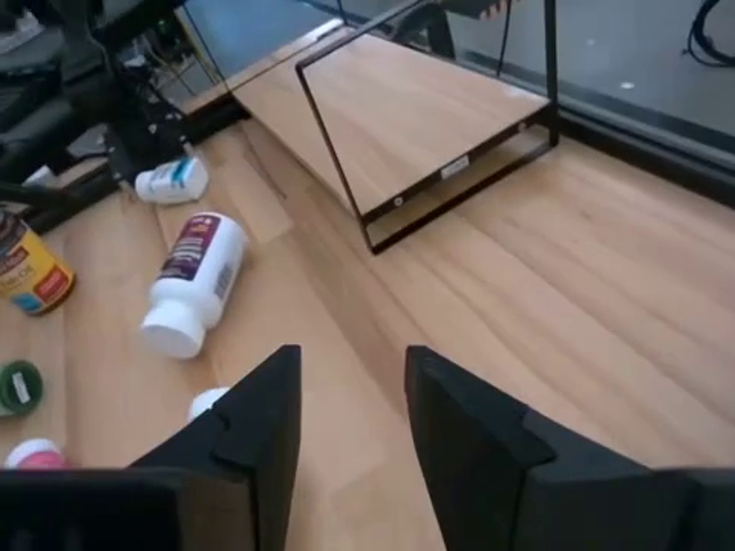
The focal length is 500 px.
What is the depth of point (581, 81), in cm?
194.1
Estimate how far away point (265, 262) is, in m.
0.49
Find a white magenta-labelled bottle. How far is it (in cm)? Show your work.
Position in the image: (201, 267)
Opposite edges: (160, 352), (228, 218)
Apparent span = √((228 - 160)² + (352 - 218)²) = 150 px
Real span ≈ 13.5 cm
Distance from the camera = focal length · real span / apparent span = 500 · 13.5 / 150 = 45.0 cm
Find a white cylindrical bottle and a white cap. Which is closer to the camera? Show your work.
White cylindrical bottle: at (170, 184), depth ≈ 60.9 cm
White cap: at (173, 329), depth ≈ 39.7 cm
Depths: 39.7 < 60.9
Closer to the camera: white cap
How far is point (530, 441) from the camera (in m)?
0.06
